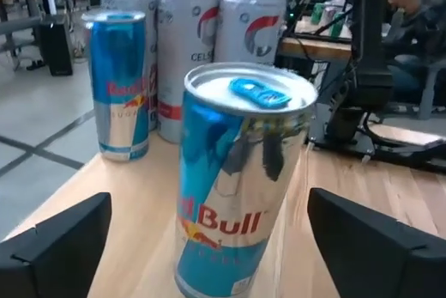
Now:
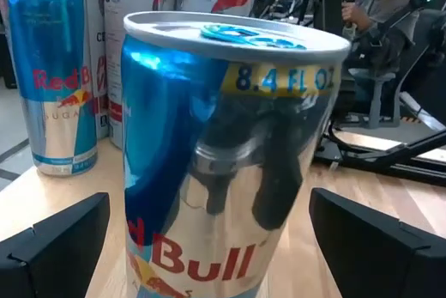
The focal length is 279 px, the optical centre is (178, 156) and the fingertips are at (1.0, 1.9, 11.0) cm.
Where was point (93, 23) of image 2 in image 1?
[149, 39]
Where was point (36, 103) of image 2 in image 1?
[105, 104]
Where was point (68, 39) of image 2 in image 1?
[131, 59]
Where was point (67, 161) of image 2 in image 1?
[126, 149]
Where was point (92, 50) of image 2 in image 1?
[147, 61]
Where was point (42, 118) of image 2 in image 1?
[109, 115]
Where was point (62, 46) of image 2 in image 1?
[127, 63]
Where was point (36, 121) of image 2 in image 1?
[103, 118]
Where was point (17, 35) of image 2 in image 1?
[95, 55]
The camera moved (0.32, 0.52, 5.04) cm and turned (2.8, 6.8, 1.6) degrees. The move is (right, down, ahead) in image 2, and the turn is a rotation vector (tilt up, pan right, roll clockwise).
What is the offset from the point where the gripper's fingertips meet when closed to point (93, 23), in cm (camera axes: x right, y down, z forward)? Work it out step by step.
Match in image 1: (149, 39)
Lens distortion: small
Corrected for the turn = (149, 39) rotated by (-2.8, -6.8, -1.6) degrees = (113, 54)
Disparity in y = 54 − 23 = 31 px
Pixels from centre = 54 − 156 = -102 px
Depth = (focal length × move down − pixels from centre × move ahead) / disparity = (279 × 0.52 − (-102) × 5.04) / 31 = (145.08 − (-514.08)) / 31 = 659.16 / 31 = 21.3 cm
Right of the camera = (x − centre x) × depth / focal length = (93 − 178) × 21.3 / 279 = -6.5 cm
Down from the camera = (y − centre y) × depth / focal length = (23 − 156) × 21.3 / 279 = -10.2 cm
From the fingertips = (right, down, depth) − fingertips = (-6.5, -10.2, 21.3) − (1.0, 1.9, 11.0) = (-7.5, -12.1, 10.3) cm
If I closed now, would that point be between the fingertips? no
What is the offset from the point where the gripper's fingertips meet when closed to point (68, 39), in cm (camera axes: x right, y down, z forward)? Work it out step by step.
Match in image 1: (131, 59)
Lens distortion: small
Corrected for the turn = (131, 59) rotated by (-2.8, -6.8, -1.6) degrees = (95, 73)
Disparity in y = 73 − 39 = 34 px
Pixels from centre = 73 − 156 = -83 px
Depth = (focal length × move down − pixels from centre × move ahead) / disparity = (279 × 0.52 − (-83) × 5.04) / 34 = (145.08 − (-418.32)) / 34 = 563.4 / 34 = 16.6 cm
Right of the camera = (x − centre x) × depth / focal length = (68 − 178) × 16.6 / 279 = -6.5 cm
Down from the camera = (y − centre y) × depth / focal length = (39 − 156) × 16.6 / 279 = -7.0 cm
From the fingertips = (right, down, depth) − fingertips = (-6.5, -7.0, 16.6) − (1.0, 1.9, 11.0) = (-7.5, -8.9, 5.6) cm
If I closed now, would that point be between the fingertips? no
